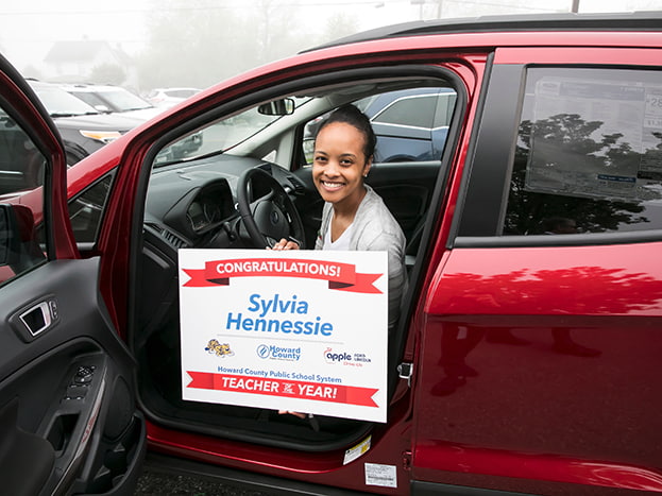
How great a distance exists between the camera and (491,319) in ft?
3.86

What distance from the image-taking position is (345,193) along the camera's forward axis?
5.43 ft

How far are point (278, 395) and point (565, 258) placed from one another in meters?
0.87

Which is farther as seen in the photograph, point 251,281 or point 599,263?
point 251,281

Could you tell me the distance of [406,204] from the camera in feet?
10.2

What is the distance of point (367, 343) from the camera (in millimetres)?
1404

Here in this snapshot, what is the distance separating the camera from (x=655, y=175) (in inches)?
46.5

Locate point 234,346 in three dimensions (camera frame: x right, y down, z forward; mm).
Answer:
(-285, 292, 1546)

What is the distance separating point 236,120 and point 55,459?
2.26m

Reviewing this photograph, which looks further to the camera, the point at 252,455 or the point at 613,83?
the point at 252,455

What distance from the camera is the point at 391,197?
10.4 feet

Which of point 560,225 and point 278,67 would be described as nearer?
point 560,225

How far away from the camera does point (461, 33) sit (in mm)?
1389

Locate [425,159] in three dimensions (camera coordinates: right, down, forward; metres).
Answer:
(0.59, -0.55, 3.28)

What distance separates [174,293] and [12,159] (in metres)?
0.73

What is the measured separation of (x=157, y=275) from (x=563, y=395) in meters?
1.35

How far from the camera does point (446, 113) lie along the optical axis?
10.4ft

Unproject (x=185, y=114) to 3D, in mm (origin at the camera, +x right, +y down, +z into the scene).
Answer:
(-456, -420, 1645)

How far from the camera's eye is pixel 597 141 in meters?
1.22

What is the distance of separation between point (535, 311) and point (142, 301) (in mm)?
1341

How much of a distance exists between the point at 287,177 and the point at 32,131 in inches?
68.6
